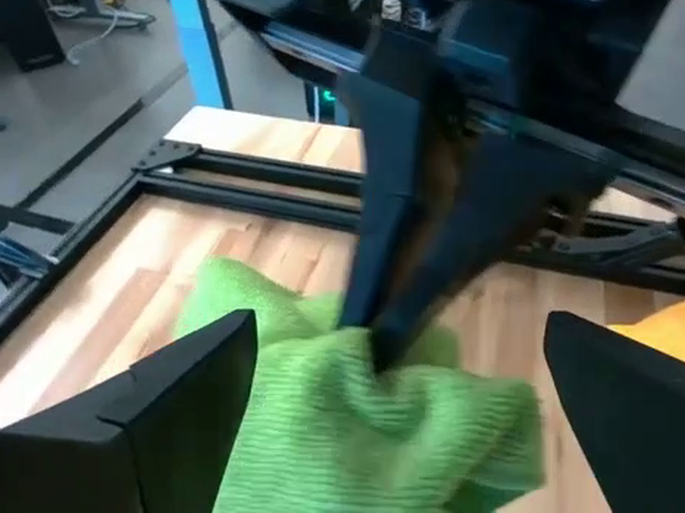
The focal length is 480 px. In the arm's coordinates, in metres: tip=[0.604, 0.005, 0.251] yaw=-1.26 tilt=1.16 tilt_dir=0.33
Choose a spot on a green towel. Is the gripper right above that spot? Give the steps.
Green towel: pixel (410, 440)
Where the gripper would land: (406, 382)
Offset right in the picture ≈ 0.001 m
Offset up in the picture ≈ -0.013 m
Picture right, in the arm's axes = (cos(yaw), sin(yaw)) = (cos(-1.26), sin(-1.26)) = (0.306, -0.952)
Picture up, in the arm's axes = (-sin(yaw), cos(yaw)) = (0.952, 0.306)
Move = offset right × picture right + offset up × picture up = 0.001 × (0.306, -0.952) + (-0.013) × (0.952, 0.306) = (-0.012, -0.005) m
Target = tip + move = (0.604, 0.005) + (-0.012, -0.005) = (0.592, 0.000) m
Length of the move = √((-0.012)² + (-0.005)²) = 0.013 m
Lined up (within 0.02 m)? 0.013 < 0.02, so yes
